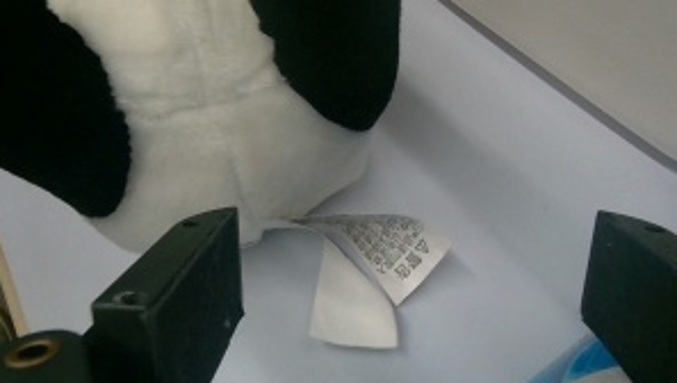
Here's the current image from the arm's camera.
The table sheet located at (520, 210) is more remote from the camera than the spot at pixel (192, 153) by 5 centimetres.
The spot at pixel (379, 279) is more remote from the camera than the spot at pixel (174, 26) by 5 centimetres.
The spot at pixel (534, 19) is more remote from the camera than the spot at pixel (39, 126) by 10 centimetres.
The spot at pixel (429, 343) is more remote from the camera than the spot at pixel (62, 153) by 4 centimetres.
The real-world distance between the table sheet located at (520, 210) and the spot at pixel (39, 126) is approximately 18 centimetres.
